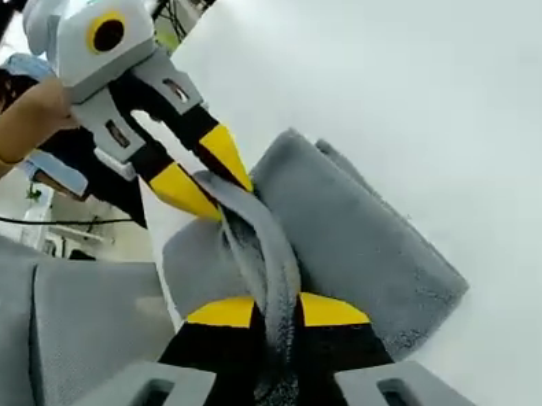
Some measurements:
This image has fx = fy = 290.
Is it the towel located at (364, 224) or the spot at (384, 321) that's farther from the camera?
Given the towel located at (364, 224) and the spot at (384, 321), the farther one from the lens is the towel located at (364, 224).

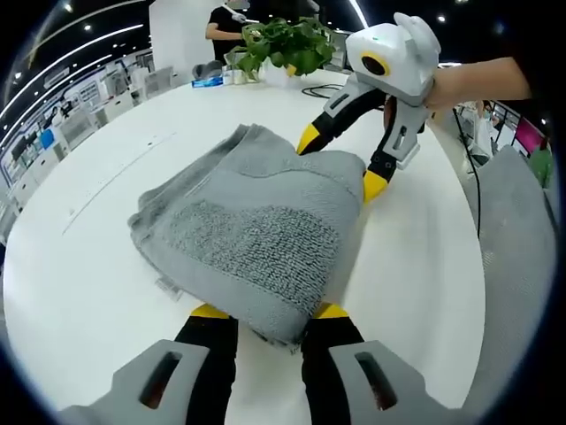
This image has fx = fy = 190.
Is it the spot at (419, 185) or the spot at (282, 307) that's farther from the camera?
Given the spot at (419, 185) and the spot at (282, 307), the farther one from the lens is the spot at (419, 185).

